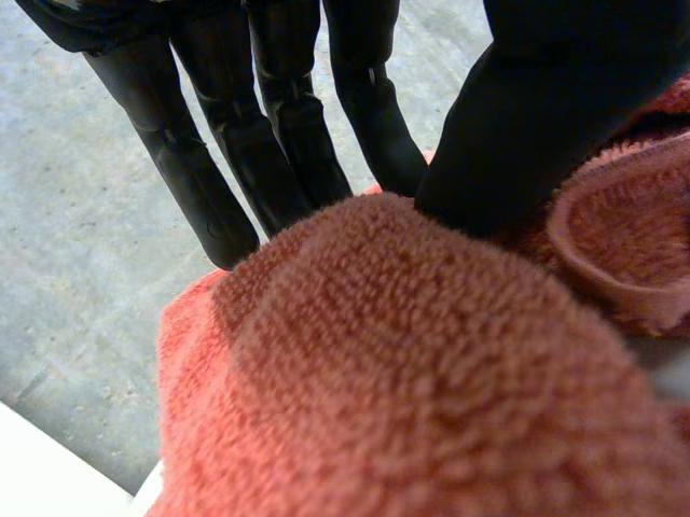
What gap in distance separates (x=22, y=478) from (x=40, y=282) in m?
0.166

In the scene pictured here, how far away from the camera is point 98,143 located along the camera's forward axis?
402 mm

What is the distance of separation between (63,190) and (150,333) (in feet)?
0.518

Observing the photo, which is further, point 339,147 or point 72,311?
point 339,147

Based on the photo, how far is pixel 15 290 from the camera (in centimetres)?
38.6

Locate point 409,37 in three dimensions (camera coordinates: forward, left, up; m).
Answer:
(0.485, -0.073, 0.260)

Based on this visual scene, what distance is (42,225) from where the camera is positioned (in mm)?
391

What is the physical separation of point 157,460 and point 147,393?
69mm

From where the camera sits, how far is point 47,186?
0.391 m

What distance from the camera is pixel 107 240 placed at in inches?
15.97

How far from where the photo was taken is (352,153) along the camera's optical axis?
46.9 centimetres

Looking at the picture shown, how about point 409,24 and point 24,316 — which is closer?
point 24,316

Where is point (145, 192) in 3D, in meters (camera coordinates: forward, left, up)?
(0.413, 0.197, 0.069)

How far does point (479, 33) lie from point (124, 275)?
48.6 cm

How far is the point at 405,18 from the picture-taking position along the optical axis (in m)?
0.484

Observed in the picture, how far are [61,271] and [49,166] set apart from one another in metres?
0.099

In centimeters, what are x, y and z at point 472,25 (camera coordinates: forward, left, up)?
(50.7, -15.3, 28.6)

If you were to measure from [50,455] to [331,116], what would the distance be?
419 mm

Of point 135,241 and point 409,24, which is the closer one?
point 135,241

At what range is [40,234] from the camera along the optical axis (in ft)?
1.281

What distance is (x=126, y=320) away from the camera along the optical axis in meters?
0.412
